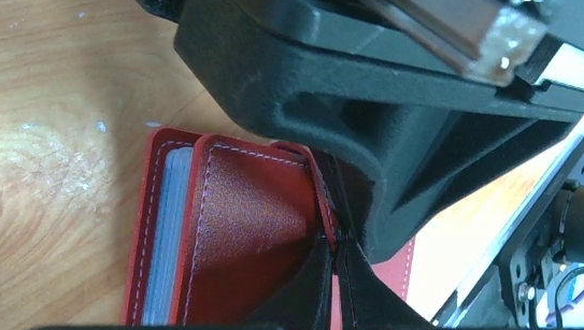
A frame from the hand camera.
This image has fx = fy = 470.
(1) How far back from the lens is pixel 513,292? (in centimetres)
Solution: 30
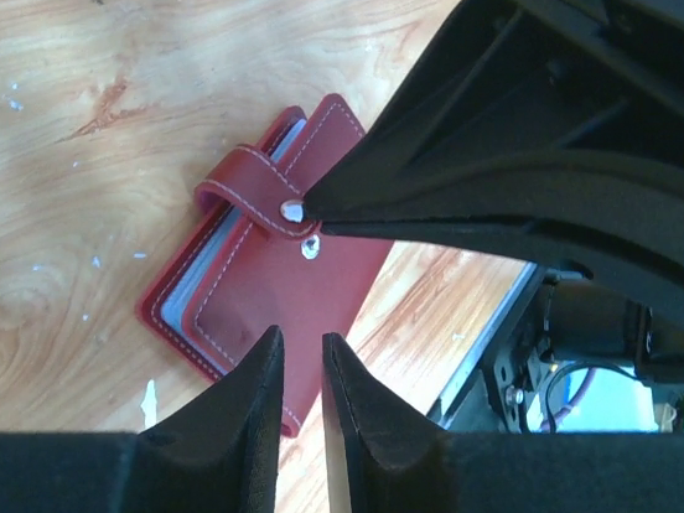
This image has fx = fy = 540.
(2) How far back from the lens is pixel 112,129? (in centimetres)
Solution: 15
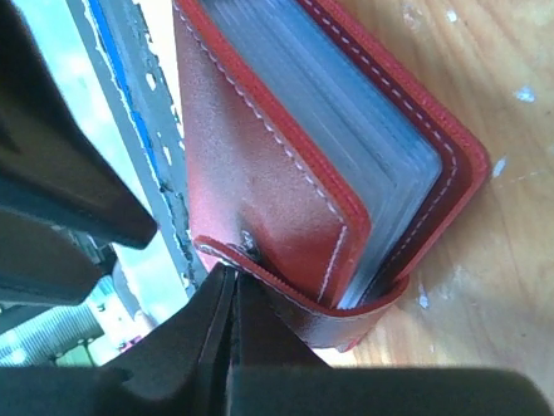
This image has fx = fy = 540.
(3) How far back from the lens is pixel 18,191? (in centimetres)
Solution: 9
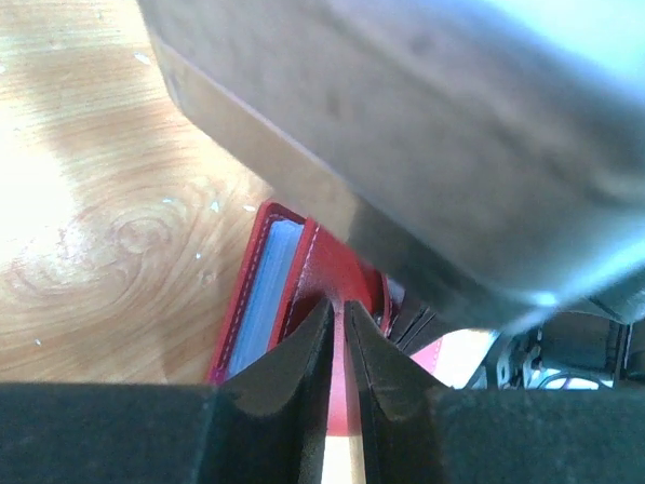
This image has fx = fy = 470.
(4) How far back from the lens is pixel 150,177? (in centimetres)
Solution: 13
